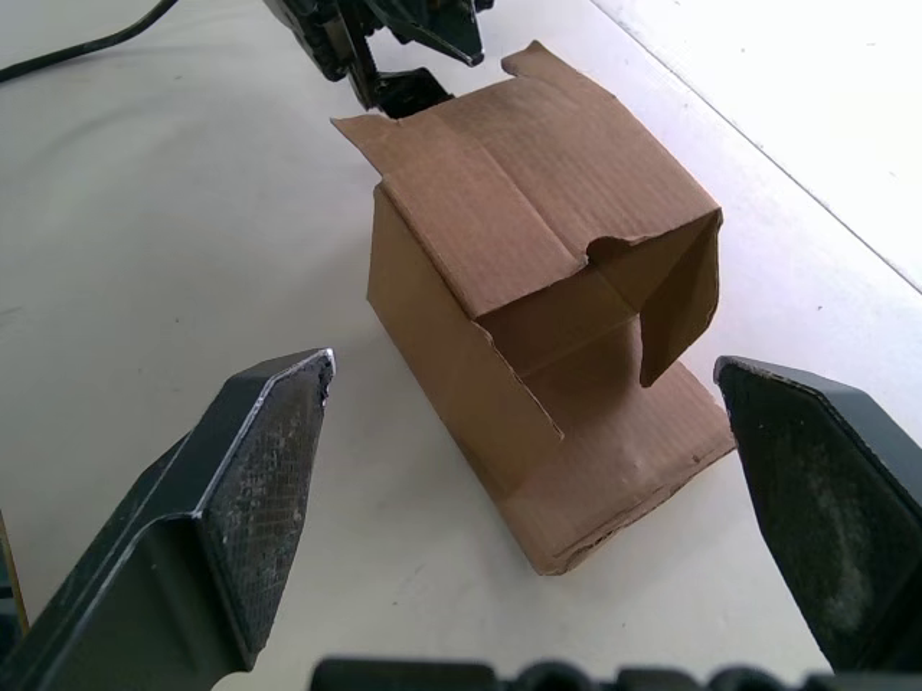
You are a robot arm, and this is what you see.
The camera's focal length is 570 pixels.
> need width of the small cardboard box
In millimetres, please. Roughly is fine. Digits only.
120
